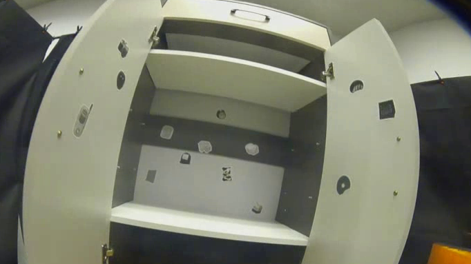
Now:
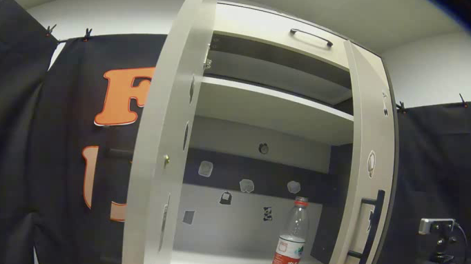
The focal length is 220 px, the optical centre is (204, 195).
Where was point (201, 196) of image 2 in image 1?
[162, 156]
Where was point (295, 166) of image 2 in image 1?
[254, 130]
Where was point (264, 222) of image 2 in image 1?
[224, 182]
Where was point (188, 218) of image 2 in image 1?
[150, 176]
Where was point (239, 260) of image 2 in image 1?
[199, 215]
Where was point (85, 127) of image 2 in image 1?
hidden
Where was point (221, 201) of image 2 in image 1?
[181, 161]
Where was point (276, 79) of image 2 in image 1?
[231, 54]
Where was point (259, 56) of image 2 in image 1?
[208, 33]
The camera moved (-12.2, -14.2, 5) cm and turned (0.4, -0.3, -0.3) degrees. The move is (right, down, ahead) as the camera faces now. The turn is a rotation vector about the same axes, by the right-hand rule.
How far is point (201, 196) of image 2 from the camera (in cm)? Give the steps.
Same point in image 1: (162, 156)
Lens distortion: too large to triangulate
Estimated depth ≈ 65.3 cm
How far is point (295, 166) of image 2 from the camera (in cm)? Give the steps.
Same point in image 1: (254, 130)
Lens distortion: too large to triangulate
Estimated depth ≈ 67.0 cm
